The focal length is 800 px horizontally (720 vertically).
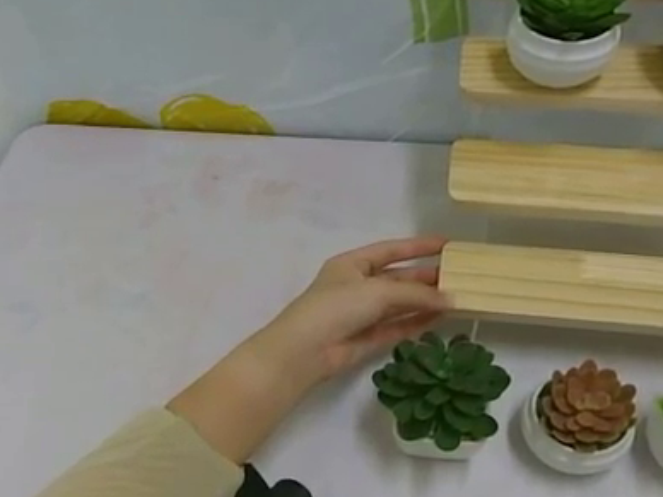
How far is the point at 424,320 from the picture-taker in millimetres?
490

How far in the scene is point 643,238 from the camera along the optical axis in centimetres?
47.8

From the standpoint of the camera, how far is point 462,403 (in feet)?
1.386

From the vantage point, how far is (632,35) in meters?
0.496

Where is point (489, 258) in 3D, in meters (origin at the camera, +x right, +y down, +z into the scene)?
(0.098, 0.007, 0.492)

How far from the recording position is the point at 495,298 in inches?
18.52

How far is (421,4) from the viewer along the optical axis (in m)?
0.542

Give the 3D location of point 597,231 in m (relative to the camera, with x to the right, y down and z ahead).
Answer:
(0.162, -0.011, 0.480)

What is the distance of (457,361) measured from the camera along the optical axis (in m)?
0.425

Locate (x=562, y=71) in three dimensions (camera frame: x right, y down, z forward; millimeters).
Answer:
(128, -107, 438)

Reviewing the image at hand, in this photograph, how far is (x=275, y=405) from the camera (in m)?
0.409

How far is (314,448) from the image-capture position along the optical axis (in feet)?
1.578
